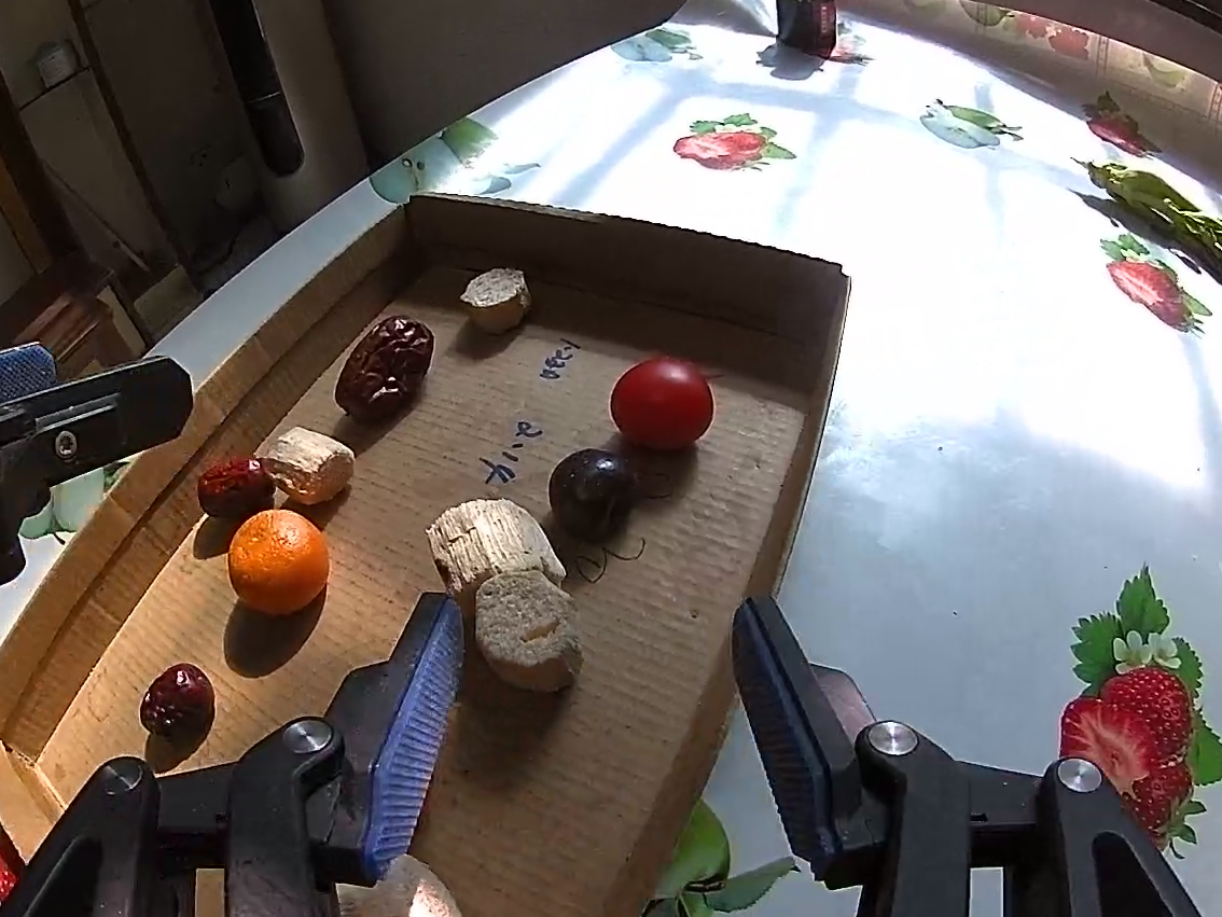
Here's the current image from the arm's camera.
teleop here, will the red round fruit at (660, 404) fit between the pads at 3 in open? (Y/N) Y
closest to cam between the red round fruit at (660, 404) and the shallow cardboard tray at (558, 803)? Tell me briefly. The shallow cardboard tray.
